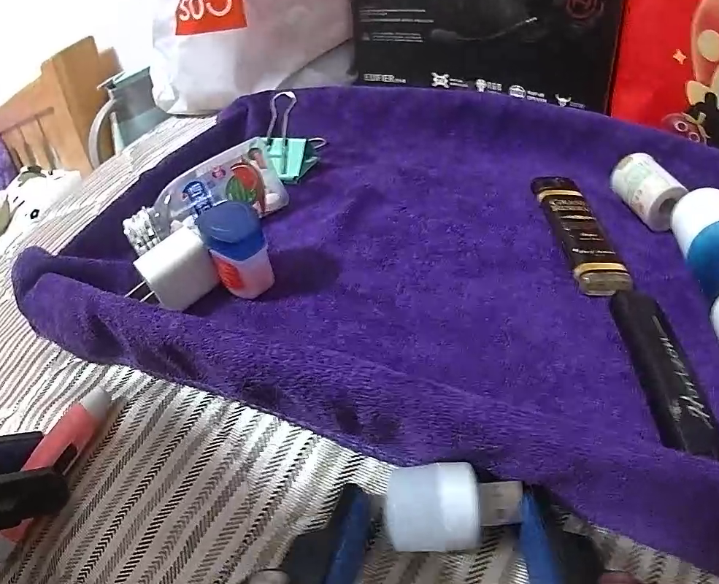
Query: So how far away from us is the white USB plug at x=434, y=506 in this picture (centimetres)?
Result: 9.6 centimetres.
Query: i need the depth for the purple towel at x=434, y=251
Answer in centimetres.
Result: 18.8 centimetres.
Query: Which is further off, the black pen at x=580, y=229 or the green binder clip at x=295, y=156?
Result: The green binder clip.
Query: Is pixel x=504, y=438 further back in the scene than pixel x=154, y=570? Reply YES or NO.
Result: NO.
